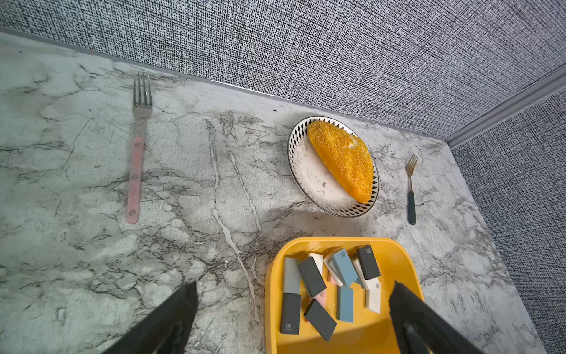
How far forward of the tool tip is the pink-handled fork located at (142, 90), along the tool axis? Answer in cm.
27.3 centimeters.

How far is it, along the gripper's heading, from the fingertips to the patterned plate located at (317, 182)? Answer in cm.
26.6 centimeters.

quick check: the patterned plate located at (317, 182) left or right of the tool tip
Right.

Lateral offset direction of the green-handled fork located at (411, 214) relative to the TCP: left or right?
Right.

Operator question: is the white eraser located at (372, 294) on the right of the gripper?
Yes.

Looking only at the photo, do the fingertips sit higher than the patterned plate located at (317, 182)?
No.

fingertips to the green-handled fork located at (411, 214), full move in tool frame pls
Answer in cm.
Right 27.7 centimeters, down 17.9 centimeters, forward 30.5 centimeters.

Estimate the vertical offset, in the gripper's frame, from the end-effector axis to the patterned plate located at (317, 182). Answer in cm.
Down 8.2 centimeters.

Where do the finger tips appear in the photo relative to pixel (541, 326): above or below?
Above.

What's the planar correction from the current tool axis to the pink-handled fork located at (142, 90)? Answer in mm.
Left 229 millimeters, up 66 millimeters.

